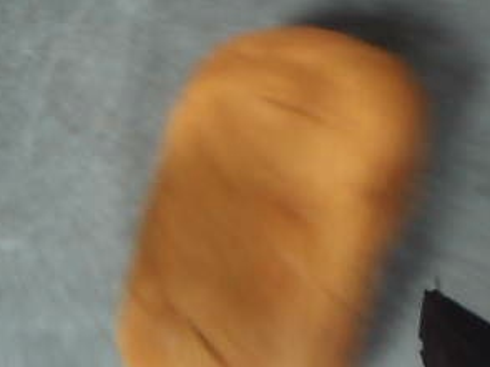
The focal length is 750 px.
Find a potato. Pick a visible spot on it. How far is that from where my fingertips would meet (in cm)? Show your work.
Where the fingertips would meet: pixel (193, 320), depth ≈ 12.3 cm
Potato: pixel (274, 241), depth ≈ 13.0 cm
Ahead = object depth - fingertip depth = 13.0 - 12.3 = 0.7 cm
Right of the fingertips ≈ 1.4 cm
Down from the fingertips ≈ -1.2 cm
Distance = √(ahead² + right² + down²) = √(0.7² + 1.4² + (-1.2)²) = 2.0 cm
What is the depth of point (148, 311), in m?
0.140
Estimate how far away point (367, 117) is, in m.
0.128
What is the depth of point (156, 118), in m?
0.183
